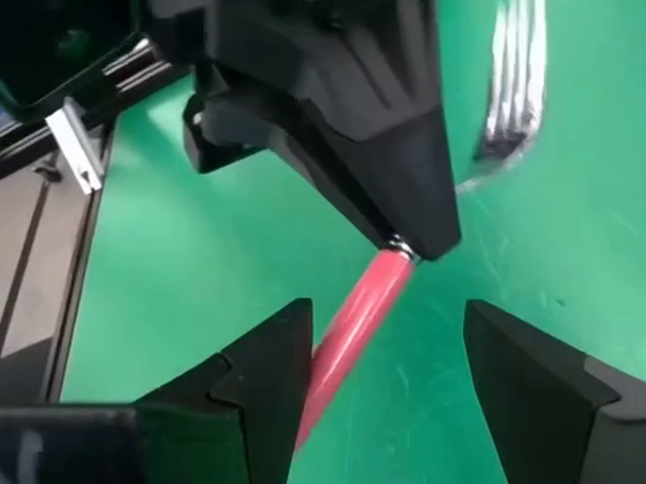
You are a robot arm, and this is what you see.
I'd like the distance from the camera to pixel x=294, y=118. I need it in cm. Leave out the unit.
12.3
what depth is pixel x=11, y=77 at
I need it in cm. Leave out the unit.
11.2
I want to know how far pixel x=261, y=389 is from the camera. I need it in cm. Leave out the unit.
6.6
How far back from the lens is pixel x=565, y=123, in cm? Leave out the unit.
23.4
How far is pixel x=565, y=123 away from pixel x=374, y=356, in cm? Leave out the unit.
16.6
